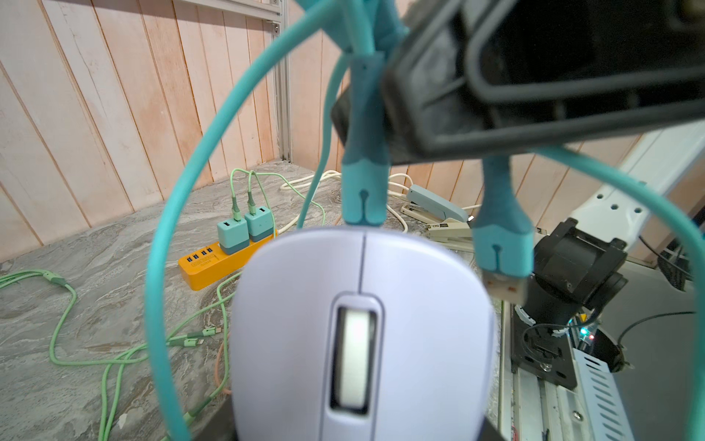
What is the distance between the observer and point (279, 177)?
2.307 ft

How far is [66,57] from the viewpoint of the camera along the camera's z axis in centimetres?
40.1

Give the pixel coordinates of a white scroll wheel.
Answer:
[353, 358]

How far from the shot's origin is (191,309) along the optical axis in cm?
34.2

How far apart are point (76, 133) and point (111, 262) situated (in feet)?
0.762

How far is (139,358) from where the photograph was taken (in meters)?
0.280

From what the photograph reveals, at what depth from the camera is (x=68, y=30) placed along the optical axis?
39.4 cm

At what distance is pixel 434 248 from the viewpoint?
2.37 inches

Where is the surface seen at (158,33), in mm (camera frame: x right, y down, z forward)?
(-374, -357, 491)

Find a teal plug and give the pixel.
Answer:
(362, 191)

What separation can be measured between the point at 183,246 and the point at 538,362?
1.847 ft

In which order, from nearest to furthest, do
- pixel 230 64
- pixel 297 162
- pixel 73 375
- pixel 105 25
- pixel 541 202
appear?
pixel 73 375 → pixel 105 25 → pixel 541 202 → pixel 230 64 → pixel 297 162

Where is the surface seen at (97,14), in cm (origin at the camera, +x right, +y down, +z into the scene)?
(-41.9, -33.3, 41.5)

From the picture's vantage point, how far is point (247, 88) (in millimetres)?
79

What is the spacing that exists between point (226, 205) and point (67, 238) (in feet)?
0.856

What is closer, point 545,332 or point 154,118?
point 545,332

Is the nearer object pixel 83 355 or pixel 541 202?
pixel 83 355

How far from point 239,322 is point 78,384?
0.352 m

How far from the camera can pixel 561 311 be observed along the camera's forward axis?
1.082ft
